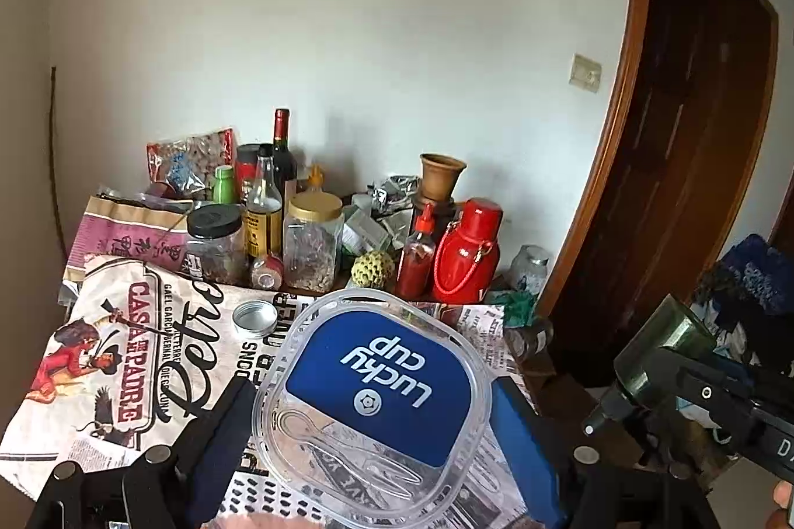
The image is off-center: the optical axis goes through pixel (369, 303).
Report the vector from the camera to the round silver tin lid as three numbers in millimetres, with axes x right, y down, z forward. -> [-179, 45, 529]
